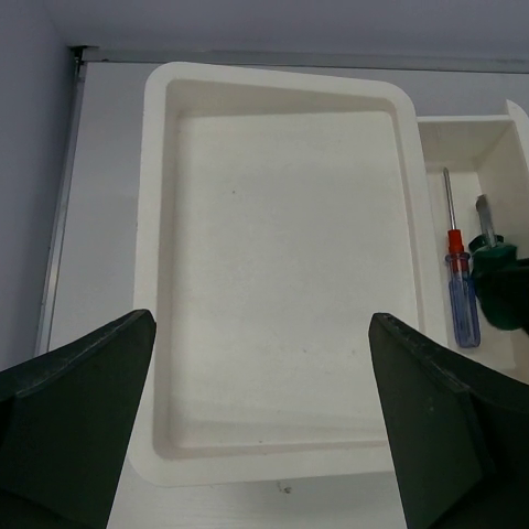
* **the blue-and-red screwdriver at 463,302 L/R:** right
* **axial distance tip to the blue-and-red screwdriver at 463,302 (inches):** 5
